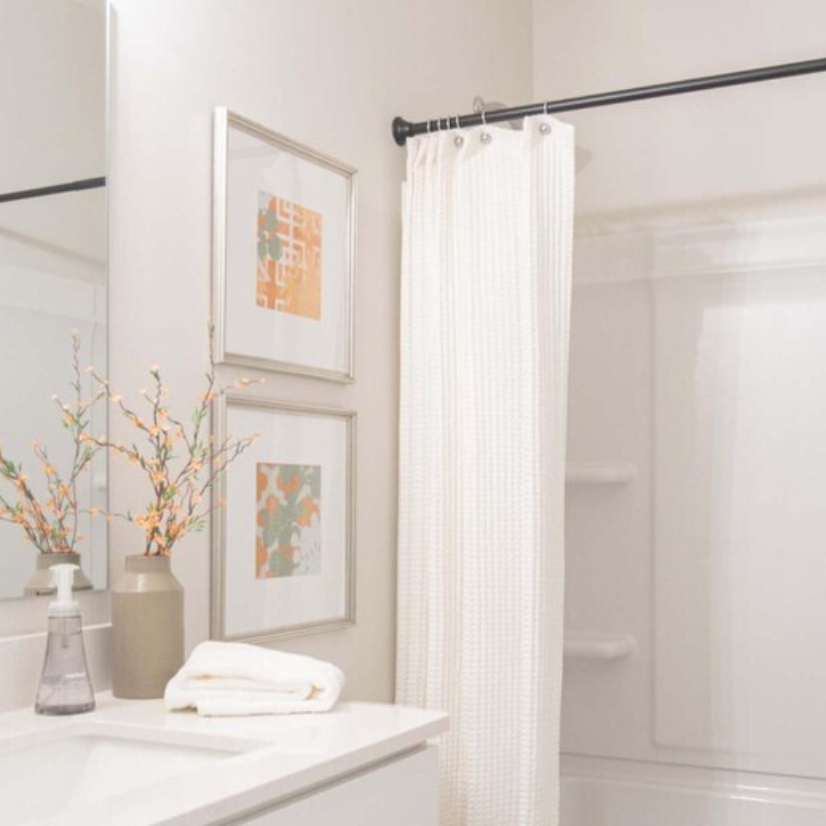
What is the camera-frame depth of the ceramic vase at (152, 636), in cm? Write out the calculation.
Opposite edges: (147, 553), (147, 700)
Real span across the line of sight ≈ 20.6 cm
Span in the image = 700 - 553 = 147 px
Focal length ≈ 1190 px
Depth = focal length · real span / span in the image = 1190 · 20.6 / 147 = 166.8 cm
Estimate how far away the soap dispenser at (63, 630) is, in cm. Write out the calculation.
Opposite edges: (66, 563), (66, 716)
Real span across the line of sight ≈ 19.8 cm
Span in the image = 716 - 563 = 153 px
Depth = focal length · real span / span in the image = 1190 · 19.8 / 153 = 154.0 cm
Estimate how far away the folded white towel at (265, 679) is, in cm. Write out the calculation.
Opposite edges: (169, 681), (344, 680)
Real span across the line of sight ≈ 23.8 cm
Span in the image = √((344 - 169)² + (681 - 680)²) = 175 px
Depth = focal length · real span / span in the image = 1190 · 23.8 / 175 = 161.8 cm
